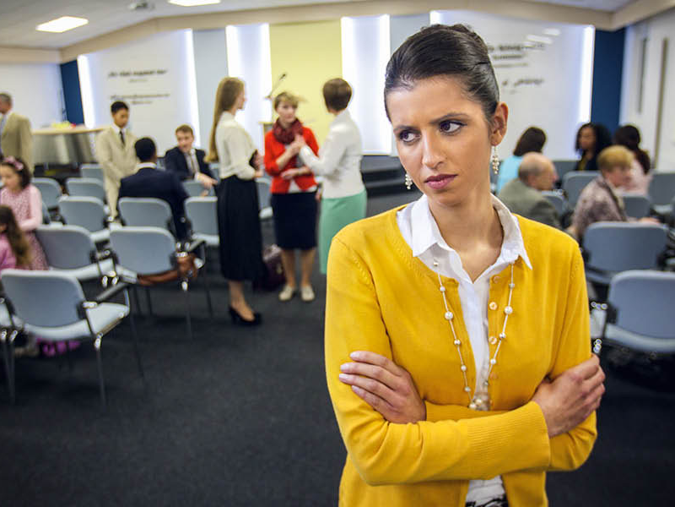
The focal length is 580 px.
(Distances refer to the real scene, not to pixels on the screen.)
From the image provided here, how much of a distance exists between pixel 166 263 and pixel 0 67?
9945 mm

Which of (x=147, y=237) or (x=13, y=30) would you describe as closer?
(x=147, y=237)

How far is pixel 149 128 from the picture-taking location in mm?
12132

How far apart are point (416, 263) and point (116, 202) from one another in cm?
604

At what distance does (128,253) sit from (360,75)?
26.3 feet

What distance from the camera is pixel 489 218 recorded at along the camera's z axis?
0.99m

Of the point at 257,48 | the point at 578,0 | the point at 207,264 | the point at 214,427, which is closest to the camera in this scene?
the point at 214,427

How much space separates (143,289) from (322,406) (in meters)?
2.68

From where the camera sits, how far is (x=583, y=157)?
5959 mm

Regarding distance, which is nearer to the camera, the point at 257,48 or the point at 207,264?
the point at 207,264

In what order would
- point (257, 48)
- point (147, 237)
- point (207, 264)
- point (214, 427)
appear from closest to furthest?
point (214, 427) < point (147, 237) < point (207, 264) < point (257, 48)

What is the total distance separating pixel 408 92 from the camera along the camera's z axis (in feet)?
2.77

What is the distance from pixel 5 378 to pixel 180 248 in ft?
5.60

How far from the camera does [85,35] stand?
11512 mm

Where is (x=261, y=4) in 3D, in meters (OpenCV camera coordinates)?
(-1.35, -4.43, 10.27)

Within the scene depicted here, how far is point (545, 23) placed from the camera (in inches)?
403

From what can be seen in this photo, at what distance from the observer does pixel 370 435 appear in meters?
0.91

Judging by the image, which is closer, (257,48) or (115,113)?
(115,113)

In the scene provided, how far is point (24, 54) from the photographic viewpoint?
11.5 m

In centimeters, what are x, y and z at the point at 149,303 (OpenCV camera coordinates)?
(-144, 38, 436)

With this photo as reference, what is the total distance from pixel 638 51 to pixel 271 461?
378 inches

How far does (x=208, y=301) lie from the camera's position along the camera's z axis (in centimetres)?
444

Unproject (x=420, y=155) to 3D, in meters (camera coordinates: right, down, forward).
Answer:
(0.12, -0.14, 0.85)
